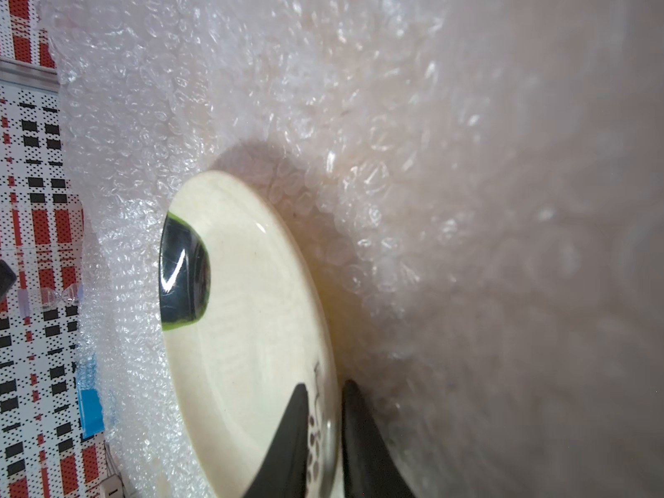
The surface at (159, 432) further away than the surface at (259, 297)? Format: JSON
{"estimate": true}
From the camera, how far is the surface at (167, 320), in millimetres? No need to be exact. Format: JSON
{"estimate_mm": 176}
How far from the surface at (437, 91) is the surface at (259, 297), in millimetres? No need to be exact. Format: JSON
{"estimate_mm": 100}
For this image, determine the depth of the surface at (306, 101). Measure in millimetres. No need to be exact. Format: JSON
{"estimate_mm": 98}
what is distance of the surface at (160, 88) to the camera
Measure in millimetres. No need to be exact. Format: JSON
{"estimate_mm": 173}
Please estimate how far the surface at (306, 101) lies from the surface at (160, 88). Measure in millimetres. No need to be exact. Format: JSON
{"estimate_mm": 135}
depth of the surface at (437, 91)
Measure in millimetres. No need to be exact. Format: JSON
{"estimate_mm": 70}
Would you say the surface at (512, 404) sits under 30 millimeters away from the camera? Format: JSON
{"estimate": false}
